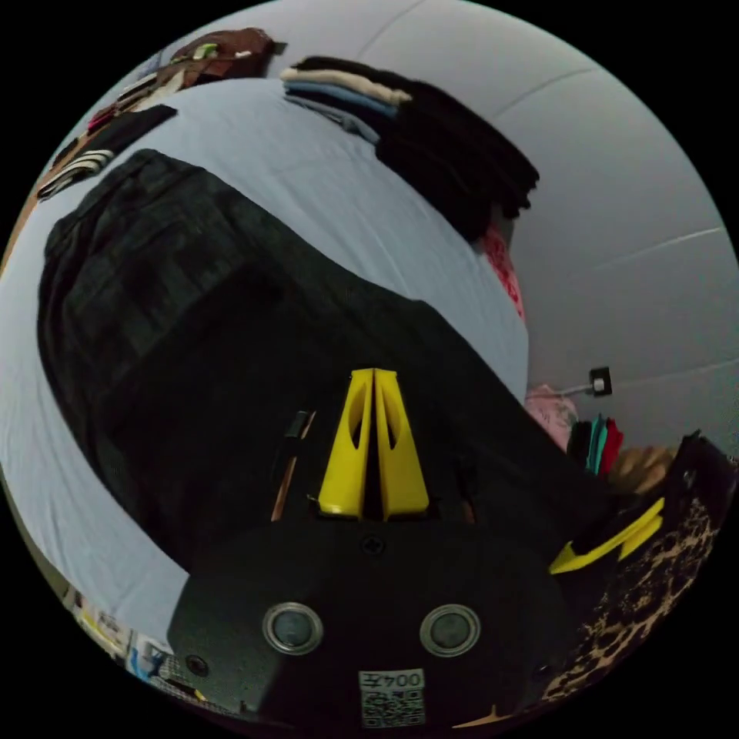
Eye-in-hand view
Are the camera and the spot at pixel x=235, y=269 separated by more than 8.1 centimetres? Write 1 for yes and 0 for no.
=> 1
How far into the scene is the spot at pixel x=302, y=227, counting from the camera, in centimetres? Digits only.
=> 13.9
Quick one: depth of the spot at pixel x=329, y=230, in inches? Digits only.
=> 6.0
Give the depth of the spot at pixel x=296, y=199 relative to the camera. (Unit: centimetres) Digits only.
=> 13.7
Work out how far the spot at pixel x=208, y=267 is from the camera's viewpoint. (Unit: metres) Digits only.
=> 0.104
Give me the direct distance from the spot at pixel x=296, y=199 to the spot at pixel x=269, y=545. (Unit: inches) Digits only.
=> 8.5
